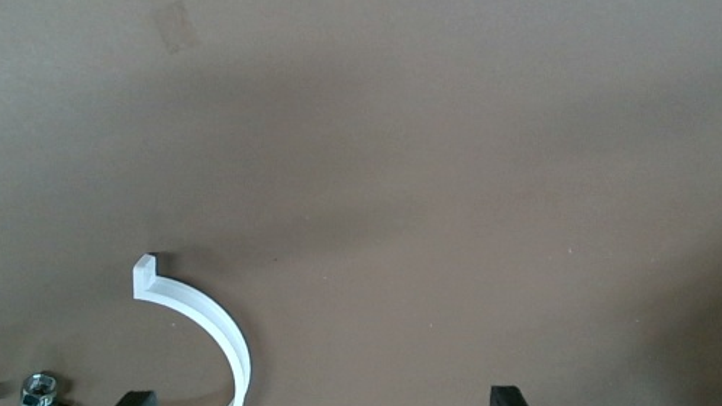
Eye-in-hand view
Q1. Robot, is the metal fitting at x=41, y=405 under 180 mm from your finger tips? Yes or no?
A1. No.

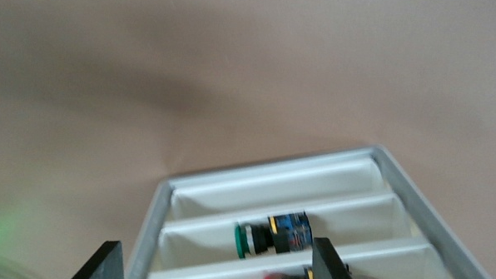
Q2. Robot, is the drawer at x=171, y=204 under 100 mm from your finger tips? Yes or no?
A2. No.

